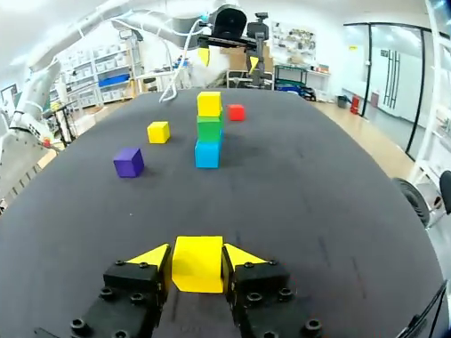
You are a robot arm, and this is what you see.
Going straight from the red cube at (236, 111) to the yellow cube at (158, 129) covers 17.8 cm.
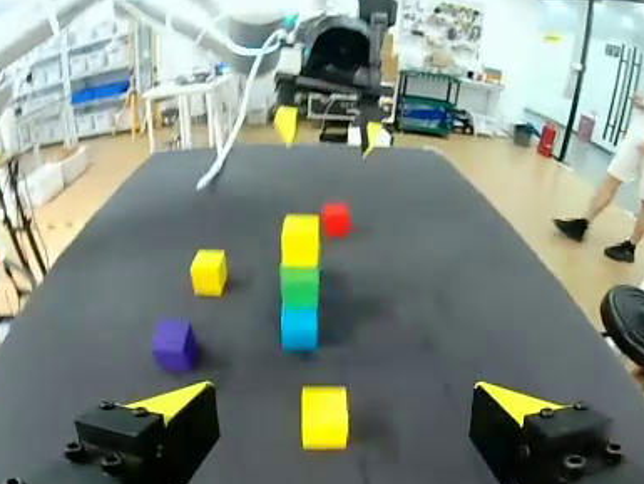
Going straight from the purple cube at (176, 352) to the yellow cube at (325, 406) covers 12.6 cm.
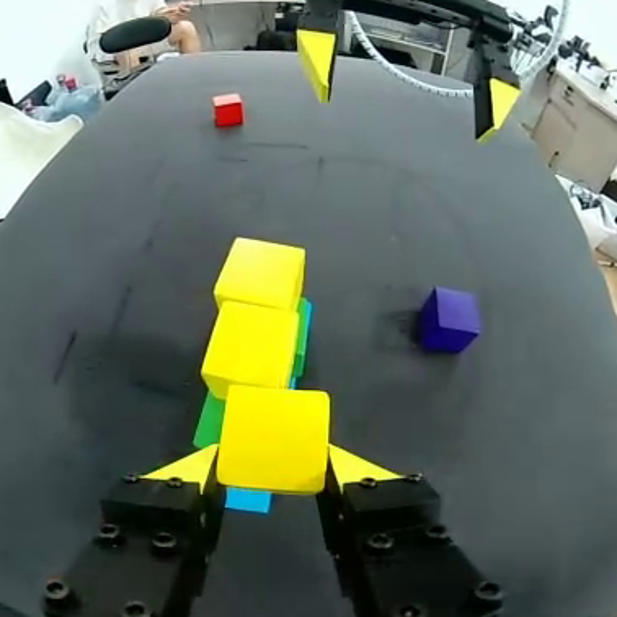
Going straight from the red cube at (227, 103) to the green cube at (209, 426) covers 34.8 cm.
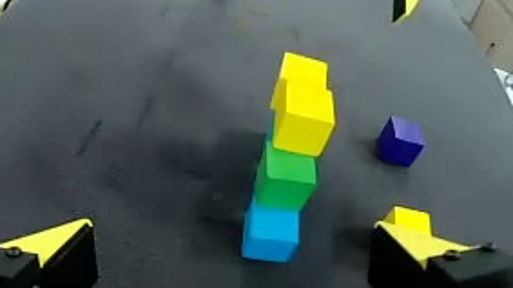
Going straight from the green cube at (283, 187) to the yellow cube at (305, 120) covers 4.2 cm.
